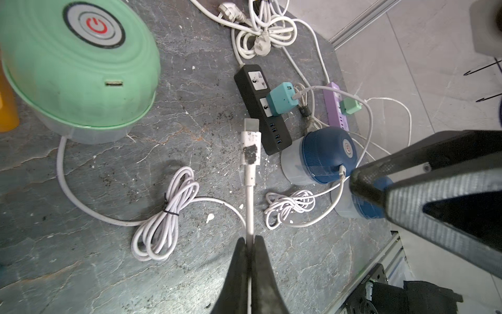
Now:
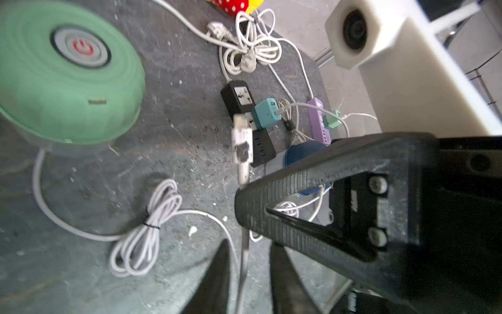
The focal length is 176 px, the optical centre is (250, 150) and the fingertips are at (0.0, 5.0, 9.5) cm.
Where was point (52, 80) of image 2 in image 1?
[67, 61]
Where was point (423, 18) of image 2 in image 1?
out of view
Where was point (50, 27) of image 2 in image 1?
[62, 3]
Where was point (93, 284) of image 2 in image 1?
[117, 266]
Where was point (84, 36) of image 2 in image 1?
[97, 13]
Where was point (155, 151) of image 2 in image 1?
[171, 139]
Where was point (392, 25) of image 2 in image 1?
out of view
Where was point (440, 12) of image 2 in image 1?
out of view
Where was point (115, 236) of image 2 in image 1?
[136, 222]
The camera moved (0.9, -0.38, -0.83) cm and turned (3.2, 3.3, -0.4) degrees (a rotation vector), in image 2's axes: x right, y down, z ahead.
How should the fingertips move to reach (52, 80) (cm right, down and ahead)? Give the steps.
Match in image 1: (67, 61)
Lens distortion: small
With the camera's turn undone = (67, 61) rotated by (-3.2, -3.3, 0.4) degrees = (51, 66)
Shift in y = 66 − 80 = -14 px
Pixels from centre = 66 − 150 = -84 px
Depth = (focal length × move down − pixels from centre × move ahead) / shift = (176 × (-0.38) − (-84) × (-0.83)) / (-14) = (-66.88 − 69.72) / (-14) = -136.6 / (-14) = 9.8 cm
Right of the camera ≈ -11.1 cm
Down from the camera ≈ -3.6 cm
Offset = (right, down, depth) − fingertips = (-11.1, -3.6, 9.8) − (0.0, 5.0, 9.5) = (-11.1, -8.6, 0.3) cm
Between the fingers? no
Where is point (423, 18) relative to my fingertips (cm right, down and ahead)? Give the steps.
Match in image 1: out of view, so can't triangulate
Depth by eye ≈ 7.8 cm
Right of the camera ≈ 7.7 cm
Down from the camera ≈ -5.4 cm
Offset = (right, down, depth) − fingertips = (7.7, -5.4, 7.8) − (0.0, 5.0, 9.5) = (7.7, -10.4, -1.7) cm
Between the fingers? no
